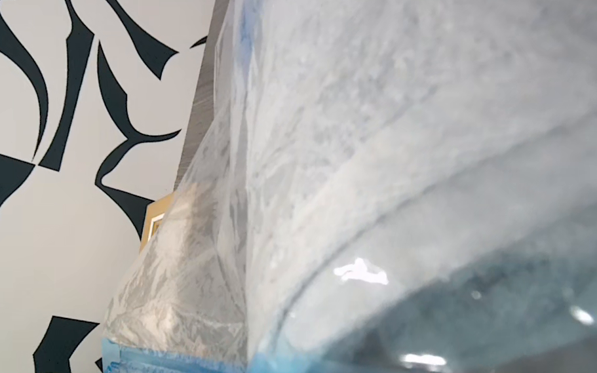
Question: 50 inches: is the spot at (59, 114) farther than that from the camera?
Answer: no

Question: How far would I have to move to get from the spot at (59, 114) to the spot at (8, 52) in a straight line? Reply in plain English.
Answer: A straight line from the spot at (59, 114) to the spot at (8, 52) would be 3.2 inches long.

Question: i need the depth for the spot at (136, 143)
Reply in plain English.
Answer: The estimated depth of the spot at (136, 143) from the camera is 22.2 inches.

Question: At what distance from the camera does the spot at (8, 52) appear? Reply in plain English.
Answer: The depth of the spot at (8, 52) is 18.6 inches.

